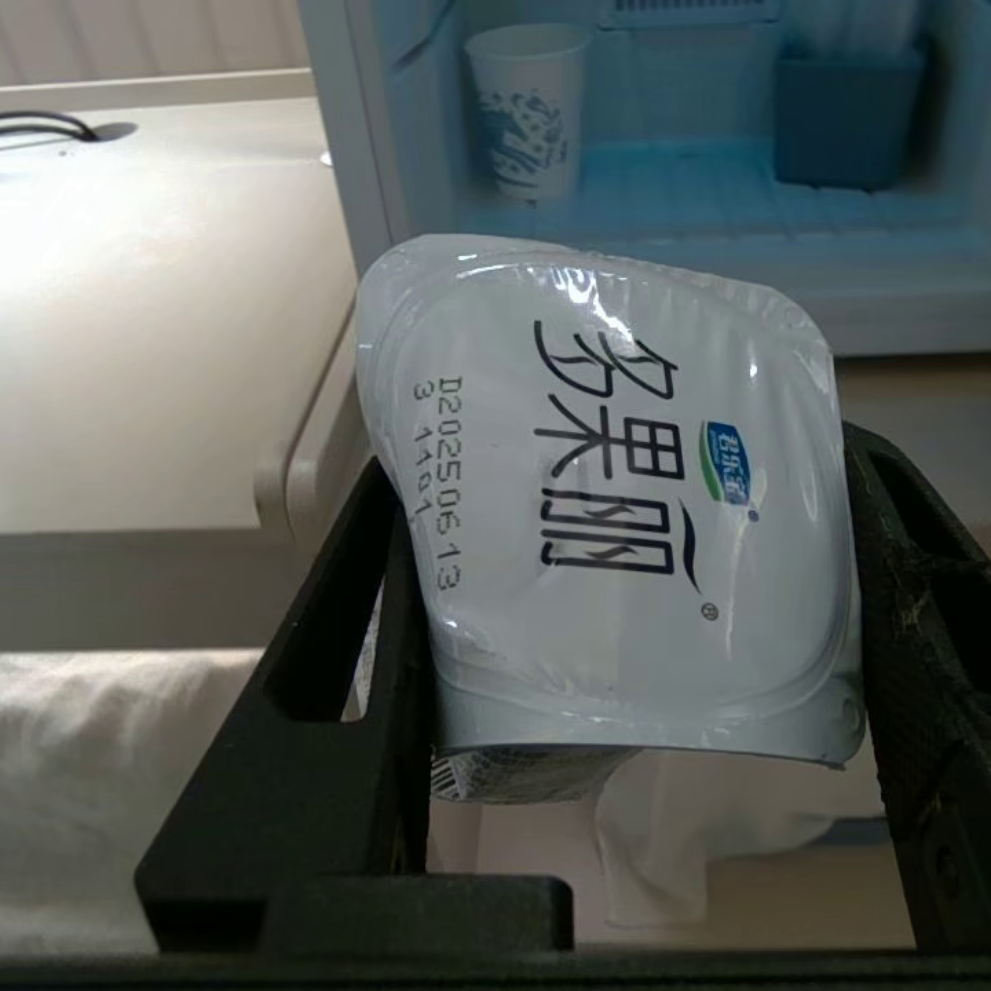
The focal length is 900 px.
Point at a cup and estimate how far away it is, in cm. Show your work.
Pixel: (526, 57)
Endpoints: (479, 111), (581, 111)
Apparent span = 581 - 479 = 102 px
Actual span: about 6.1 cm
Distance from the camera = focal length * actual span / apparent span = 900 * 6.1 / 102 = 53.8 cm
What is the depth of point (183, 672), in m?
0.72
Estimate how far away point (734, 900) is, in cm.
77.8
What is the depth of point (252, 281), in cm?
62.6
